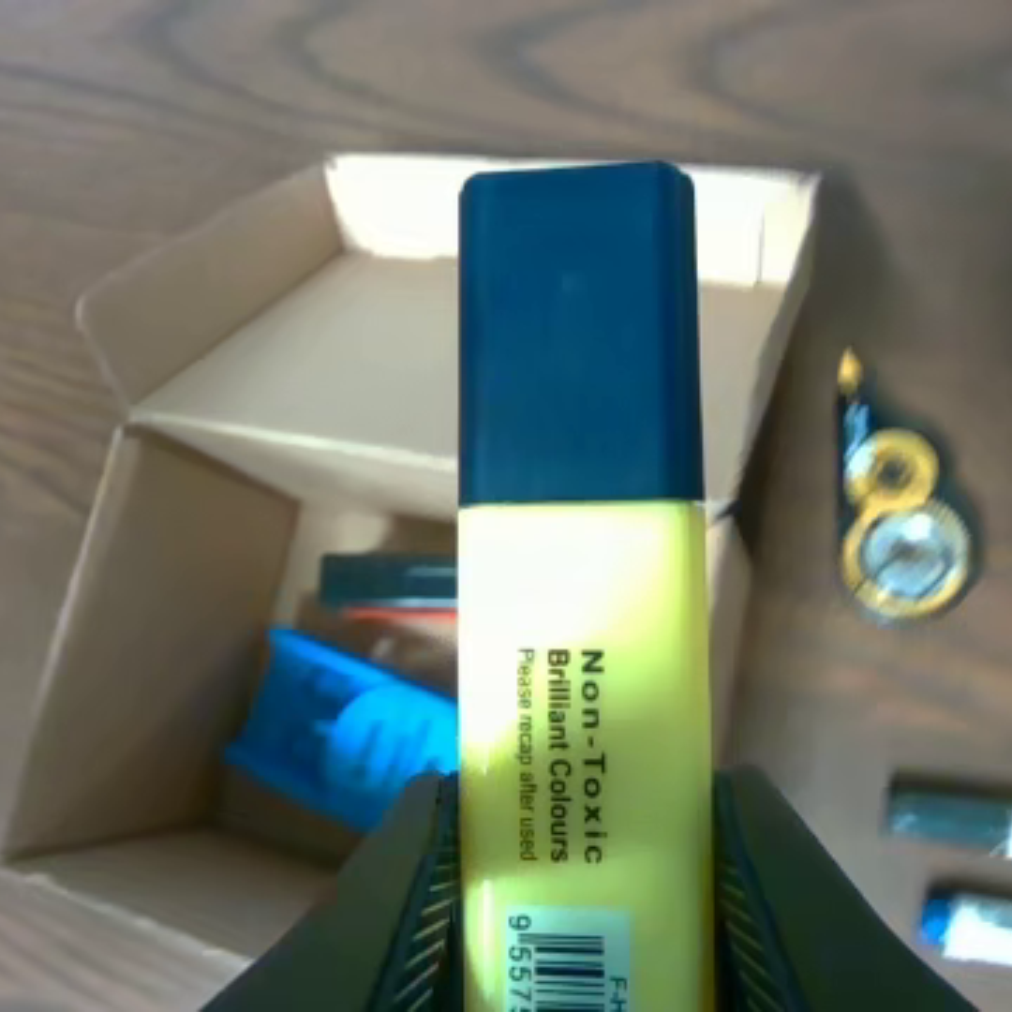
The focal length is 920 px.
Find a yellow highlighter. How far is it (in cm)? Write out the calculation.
Location: (586, 763)
Edge pixels: (459, 590), (704, 587)
Size in pixels = √((704 − 459)² + (590 − 587)²) = 245 px
Actual size ≈ 2.2 cm
Distance from the camera = focal length × actual size / size in pixels = 920 × 2.2 / 245 = 8.3 cm
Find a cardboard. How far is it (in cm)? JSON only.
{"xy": [274, 333], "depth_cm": 32.7}
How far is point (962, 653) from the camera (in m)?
0.306
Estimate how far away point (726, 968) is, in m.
0.083
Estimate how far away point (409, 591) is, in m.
0.320
